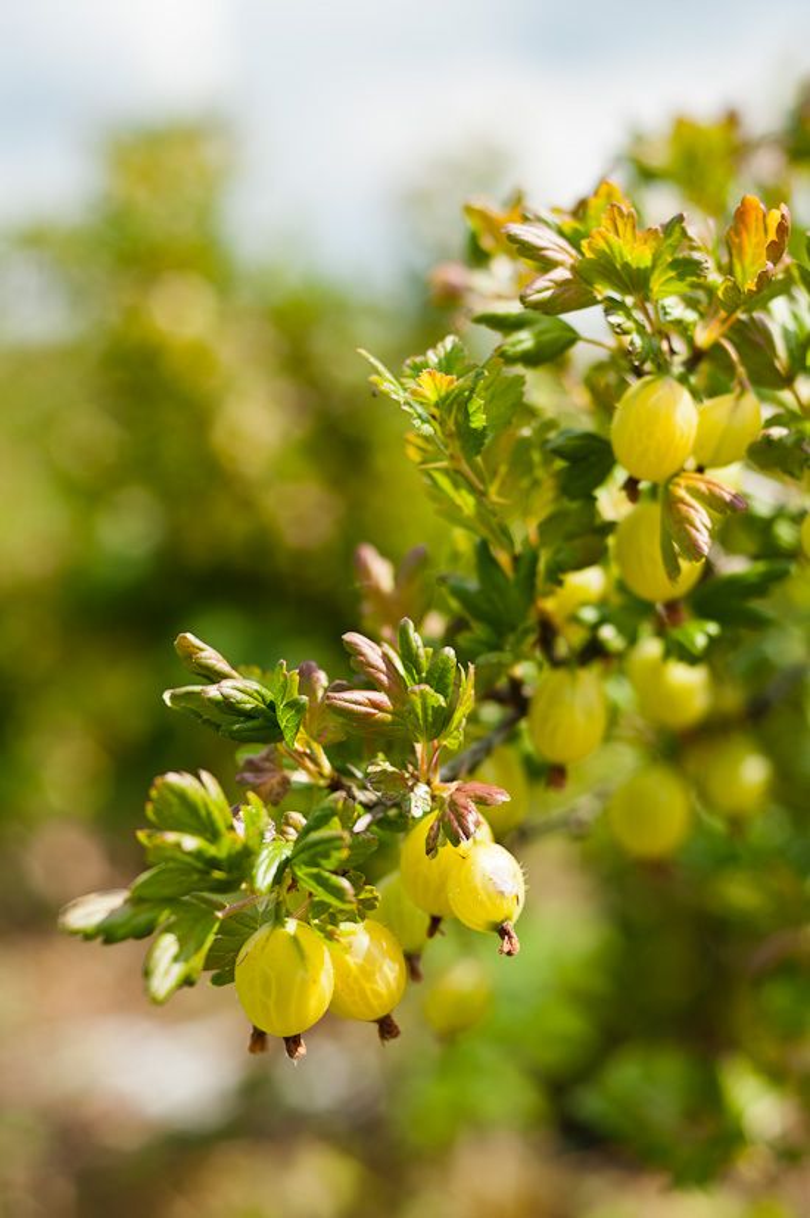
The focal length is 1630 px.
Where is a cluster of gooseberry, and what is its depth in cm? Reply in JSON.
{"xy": [382, 943], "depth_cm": 27.2}
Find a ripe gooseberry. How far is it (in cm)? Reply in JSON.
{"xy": [284, 978], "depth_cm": 25.3}
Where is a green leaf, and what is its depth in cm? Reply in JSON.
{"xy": [639, 257], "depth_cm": 27.9}
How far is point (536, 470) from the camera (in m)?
0.325
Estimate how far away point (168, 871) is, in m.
0.247
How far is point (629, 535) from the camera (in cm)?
30.8
